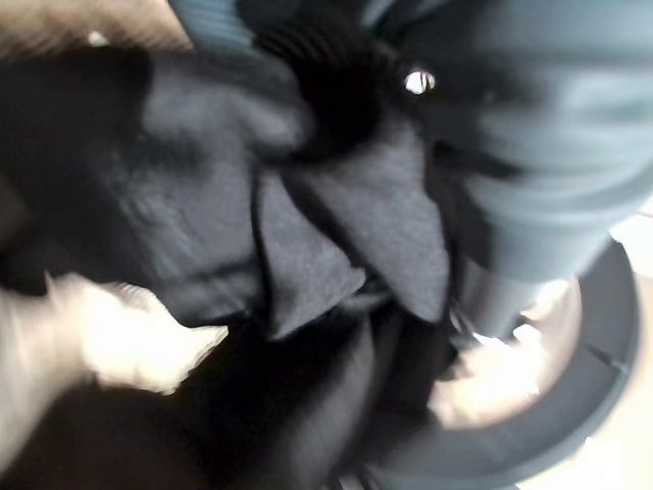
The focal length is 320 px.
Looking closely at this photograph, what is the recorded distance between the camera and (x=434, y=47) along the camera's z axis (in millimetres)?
77

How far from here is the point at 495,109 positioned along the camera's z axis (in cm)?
7.6

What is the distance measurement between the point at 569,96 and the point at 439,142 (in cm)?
3.2

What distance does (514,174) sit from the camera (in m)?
0.084

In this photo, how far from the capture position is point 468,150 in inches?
3.41

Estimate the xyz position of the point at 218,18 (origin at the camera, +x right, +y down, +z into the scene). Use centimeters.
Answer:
(-5.0, -10.6, 13.9)

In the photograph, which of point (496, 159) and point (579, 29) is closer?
point (579, 29)

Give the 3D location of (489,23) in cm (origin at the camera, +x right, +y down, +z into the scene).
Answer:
(3.1, -4.8, 6.4)

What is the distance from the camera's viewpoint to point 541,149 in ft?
0.253

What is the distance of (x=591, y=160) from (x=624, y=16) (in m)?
0.029

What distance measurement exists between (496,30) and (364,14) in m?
0.038

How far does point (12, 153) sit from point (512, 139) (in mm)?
162

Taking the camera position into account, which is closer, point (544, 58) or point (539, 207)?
point (544, 58)

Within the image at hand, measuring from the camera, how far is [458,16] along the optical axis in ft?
0.220

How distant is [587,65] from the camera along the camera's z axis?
0.061 metres

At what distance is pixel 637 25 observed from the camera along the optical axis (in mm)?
63

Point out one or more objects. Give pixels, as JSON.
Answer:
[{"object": "dark cloth", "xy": [306, 224]}]
